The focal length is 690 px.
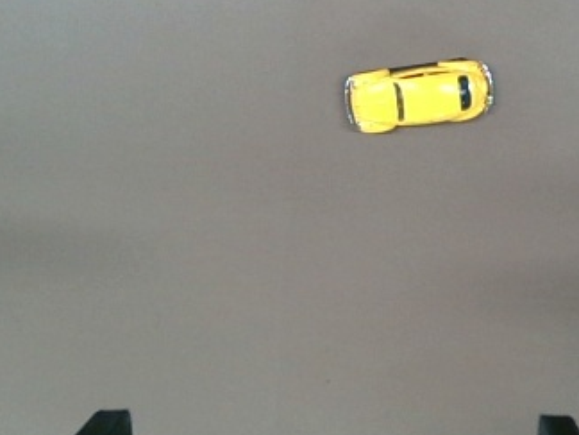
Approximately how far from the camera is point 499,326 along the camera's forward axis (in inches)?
22.90

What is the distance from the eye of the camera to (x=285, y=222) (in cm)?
58.5

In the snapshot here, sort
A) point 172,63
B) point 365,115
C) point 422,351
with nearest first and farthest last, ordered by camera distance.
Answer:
point 365,115
point 172,63
point 422,351

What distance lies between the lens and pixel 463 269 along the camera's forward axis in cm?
57.3

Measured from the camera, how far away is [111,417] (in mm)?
157

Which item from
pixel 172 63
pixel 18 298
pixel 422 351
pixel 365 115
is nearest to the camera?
pixel 365 115

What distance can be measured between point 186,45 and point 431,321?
30.4 cm

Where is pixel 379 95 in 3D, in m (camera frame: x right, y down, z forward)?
(0.068, -0.092, 0.515)

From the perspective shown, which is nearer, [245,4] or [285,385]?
[245,4]

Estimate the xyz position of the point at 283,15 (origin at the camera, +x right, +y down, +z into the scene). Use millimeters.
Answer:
(-4, -158, 537)

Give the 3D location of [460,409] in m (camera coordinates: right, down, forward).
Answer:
(0.152, 0.170, 0.609)

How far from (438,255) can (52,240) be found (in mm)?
327

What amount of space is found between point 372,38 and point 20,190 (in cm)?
31.9

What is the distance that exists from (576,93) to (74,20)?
0.401 metres

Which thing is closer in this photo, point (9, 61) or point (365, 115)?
point (365, 115)

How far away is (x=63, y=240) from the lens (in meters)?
0.618

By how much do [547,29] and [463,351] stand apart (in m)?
0.280

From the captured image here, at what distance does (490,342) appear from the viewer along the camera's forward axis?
1.926 feet

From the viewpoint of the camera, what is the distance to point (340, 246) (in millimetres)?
583

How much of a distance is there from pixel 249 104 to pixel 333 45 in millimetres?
83

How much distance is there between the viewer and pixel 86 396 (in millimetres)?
658

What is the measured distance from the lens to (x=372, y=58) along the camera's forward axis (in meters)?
0.536

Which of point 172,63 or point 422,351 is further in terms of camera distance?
point 422,351
